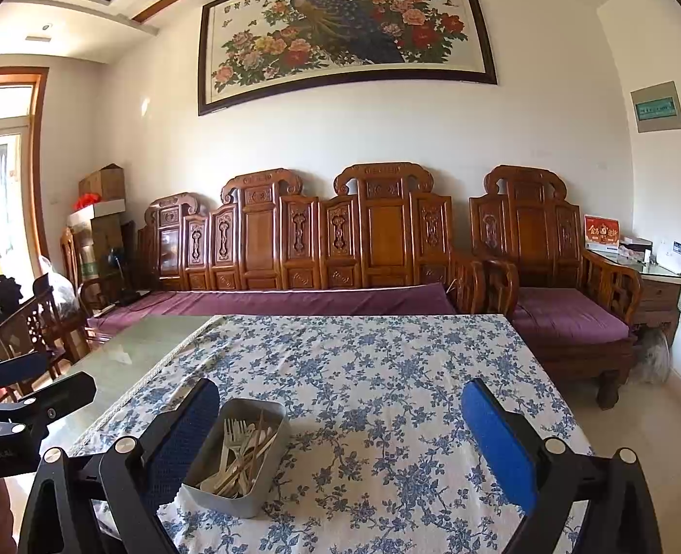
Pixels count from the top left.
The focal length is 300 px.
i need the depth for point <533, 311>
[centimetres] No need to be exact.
102
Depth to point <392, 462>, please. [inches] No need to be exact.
15
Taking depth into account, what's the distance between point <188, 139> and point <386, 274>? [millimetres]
1572
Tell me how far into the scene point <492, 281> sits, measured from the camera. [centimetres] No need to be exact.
113
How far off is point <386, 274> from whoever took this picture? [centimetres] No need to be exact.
154
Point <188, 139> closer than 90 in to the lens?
Yep.
